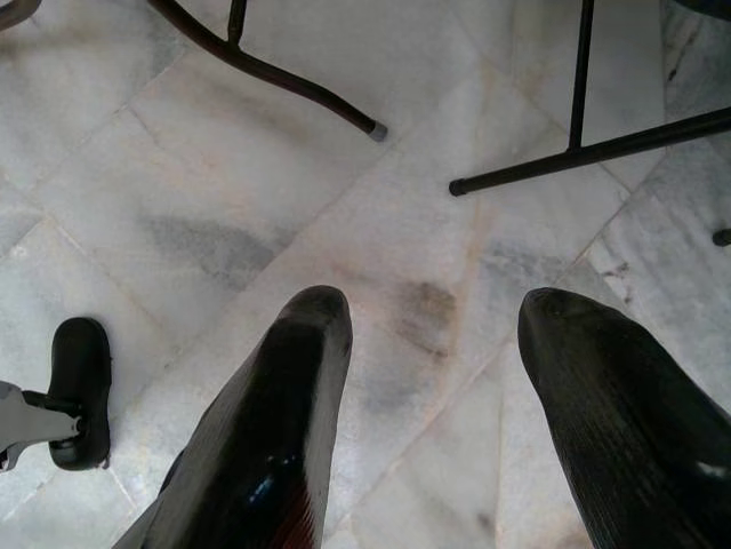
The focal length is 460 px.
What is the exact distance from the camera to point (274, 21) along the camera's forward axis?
70.7 cm

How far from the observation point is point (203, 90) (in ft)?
2.246

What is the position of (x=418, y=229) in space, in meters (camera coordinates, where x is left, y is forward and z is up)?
(-0.078, 0.682, 0.058)

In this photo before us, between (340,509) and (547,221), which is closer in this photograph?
(340,509)

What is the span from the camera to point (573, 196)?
0.710 metres

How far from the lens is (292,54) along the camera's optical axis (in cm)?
70.3

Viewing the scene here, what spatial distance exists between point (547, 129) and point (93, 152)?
68.0 centimetres

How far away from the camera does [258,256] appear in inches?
26.06

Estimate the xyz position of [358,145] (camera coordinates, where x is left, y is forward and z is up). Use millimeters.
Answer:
(12, 691, 183)

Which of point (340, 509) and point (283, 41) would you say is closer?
point (340, 509)

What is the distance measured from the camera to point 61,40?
68.5 cm

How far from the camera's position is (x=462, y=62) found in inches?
28.38

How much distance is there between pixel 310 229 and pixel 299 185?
0.218 ft

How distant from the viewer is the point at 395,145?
2.279 feet

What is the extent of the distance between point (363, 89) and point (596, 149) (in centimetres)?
34.8

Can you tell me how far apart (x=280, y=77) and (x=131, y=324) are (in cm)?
39.1

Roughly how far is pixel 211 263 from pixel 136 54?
337 millimetres

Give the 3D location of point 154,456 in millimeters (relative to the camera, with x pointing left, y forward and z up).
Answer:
(286, 623, -254)

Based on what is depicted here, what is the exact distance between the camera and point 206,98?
684mm

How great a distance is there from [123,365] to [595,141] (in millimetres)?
773
